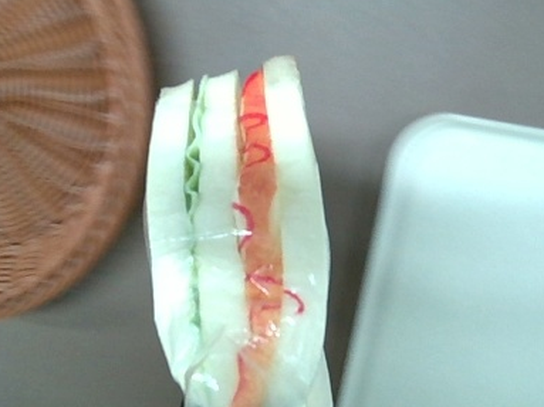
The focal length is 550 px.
> What's the distance to the point at [340, 322] from the camera position?
A: 21.2 inches
B: 14.8 inches
B
> Find which of the point at [415, 91] and the sandwich at [236, 258] lies farther from the camera.
A: the sandwich at [236, 258]
B: the point at [415, 91]
B
> Nearer to camera: the point at [274, 207], or the point at [402, 309]?
A: the point at [402, 309]
B: the point at [274, 207]
B
